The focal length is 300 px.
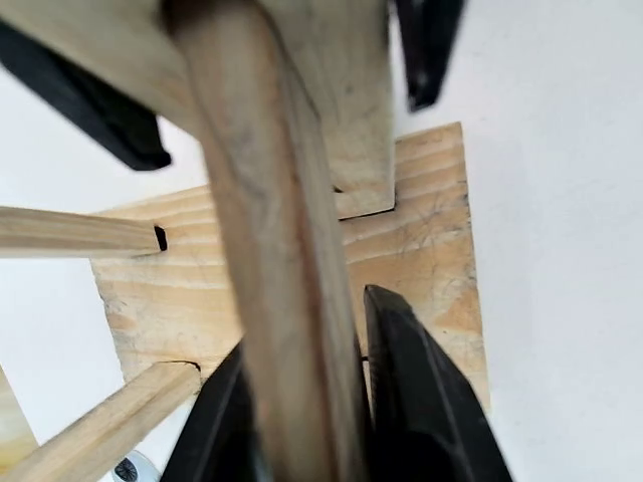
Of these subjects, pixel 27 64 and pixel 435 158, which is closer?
pixel 27 64

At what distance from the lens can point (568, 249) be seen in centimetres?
13.7

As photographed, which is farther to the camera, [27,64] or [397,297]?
[397,297]

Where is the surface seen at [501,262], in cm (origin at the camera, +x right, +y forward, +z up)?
(8.1, 14.3, 0.1)

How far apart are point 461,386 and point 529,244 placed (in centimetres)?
10.7

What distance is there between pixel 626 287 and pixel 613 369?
0.04 m

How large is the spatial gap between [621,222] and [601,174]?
2.3cm

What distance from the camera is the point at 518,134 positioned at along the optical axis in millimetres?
134

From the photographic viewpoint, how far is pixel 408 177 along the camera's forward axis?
0.454 feet

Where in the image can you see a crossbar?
(272, 252)

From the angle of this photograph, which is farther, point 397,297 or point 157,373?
point 157,373

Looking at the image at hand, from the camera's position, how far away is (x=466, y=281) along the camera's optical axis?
0.464ft

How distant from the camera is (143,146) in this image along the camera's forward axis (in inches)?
2.83

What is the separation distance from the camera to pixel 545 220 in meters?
0.14

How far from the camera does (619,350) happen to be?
14.0 cm

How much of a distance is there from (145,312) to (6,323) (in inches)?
6.74

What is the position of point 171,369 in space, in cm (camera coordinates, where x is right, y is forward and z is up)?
(-9.3, 17.9, -6.1)

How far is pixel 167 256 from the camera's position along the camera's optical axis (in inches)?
6.95
